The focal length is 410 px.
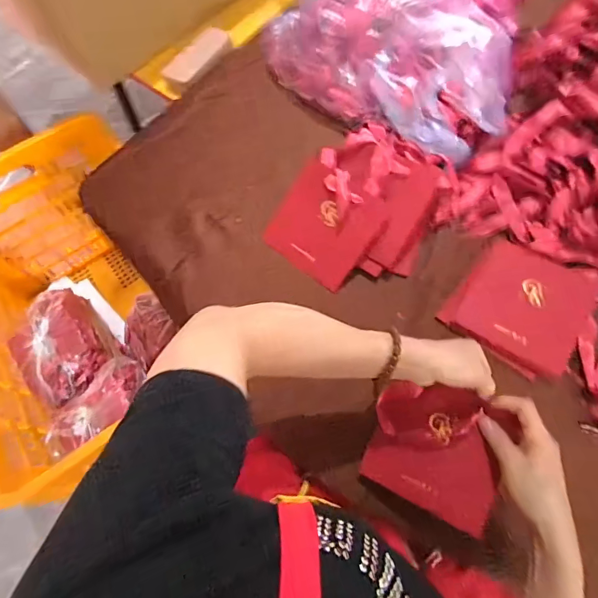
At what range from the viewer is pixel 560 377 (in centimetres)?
52.2

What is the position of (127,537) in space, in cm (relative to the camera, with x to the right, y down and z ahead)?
(-8.7, 12.1, 20.8)

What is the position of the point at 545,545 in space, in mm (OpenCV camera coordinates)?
(221, 221, 368)

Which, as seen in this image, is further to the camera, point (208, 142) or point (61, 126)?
point (61, 126)

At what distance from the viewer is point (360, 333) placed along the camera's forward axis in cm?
39.3

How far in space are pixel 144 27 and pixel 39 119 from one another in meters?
1.185

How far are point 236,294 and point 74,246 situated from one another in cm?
80.5

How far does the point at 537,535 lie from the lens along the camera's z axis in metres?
0.374

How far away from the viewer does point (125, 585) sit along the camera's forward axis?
197 mm

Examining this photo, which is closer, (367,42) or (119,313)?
(367,42)

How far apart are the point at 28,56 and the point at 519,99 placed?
1755mm

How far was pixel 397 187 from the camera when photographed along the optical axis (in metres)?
0.556

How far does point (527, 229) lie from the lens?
23.07 inches

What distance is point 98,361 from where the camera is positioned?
0.892 m

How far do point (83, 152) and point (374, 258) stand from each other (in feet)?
2.767

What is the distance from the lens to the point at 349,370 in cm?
38.7

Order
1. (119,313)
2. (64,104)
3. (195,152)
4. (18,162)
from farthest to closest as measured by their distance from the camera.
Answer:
(64,104)
(119,313)
(18,162)
(195,152)

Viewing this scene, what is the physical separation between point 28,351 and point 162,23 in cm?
72.9

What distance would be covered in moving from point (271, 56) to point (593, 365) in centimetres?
69.7

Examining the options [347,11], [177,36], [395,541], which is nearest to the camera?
[395,541]

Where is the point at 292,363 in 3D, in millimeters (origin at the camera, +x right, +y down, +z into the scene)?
(-5, 59, 370)

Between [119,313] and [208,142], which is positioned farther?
[119,313]

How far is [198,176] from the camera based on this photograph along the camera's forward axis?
744 millimetres
